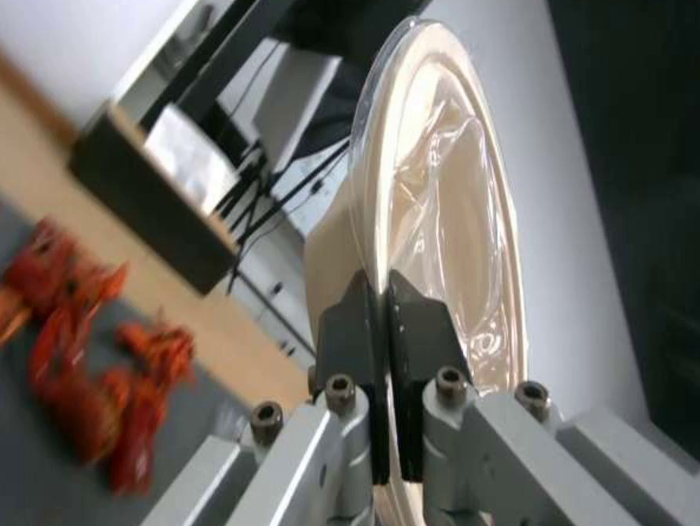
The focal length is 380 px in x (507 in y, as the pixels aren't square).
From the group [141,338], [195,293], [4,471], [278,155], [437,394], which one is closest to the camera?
[437,394]

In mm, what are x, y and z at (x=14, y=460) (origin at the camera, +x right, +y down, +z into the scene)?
(-195, 86, 217)

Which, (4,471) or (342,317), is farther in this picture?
(4,471)

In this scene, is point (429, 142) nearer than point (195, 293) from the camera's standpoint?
Yes

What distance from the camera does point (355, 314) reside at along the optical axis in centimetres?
12.3

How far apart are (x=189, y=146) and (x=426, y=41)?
479mm

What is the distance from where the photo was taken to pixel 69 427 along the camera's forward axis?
243 mm

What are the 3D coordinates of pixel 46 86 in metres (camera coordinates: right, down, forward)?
(-0.396, -0.173, 0.489)

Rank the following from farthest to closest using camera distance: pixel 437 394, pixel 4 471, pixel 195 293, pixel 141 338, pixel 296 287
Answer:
pixel 296 287, pixel 195 293, pixel 141 338, pixel 4 471, pixel 437 394

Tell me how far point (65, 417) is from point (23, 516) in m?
0.048

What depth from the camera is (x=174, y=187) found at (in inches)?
20.70

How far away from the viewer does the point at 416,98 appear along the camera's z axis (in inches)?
7.03

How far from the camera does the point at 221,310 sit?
664 mm

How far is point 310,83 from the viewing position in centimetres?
110.2

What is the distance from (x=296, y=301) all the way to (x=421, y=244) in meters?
3.063

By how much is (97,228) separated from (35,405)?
268mm

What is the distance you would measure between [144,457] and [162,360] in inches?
3.83

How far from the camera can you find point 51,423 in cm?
24.3

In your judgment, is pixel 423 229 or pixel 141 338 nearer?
pixel 423 229

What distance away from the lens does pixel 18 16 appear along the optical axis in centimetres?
46.1

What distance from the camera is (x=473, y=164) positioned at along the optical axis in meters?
0.208

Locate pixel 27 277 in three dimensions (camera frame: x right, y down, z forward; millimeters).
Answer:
(-236, 8, 273)

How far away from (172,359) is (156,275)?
200mm
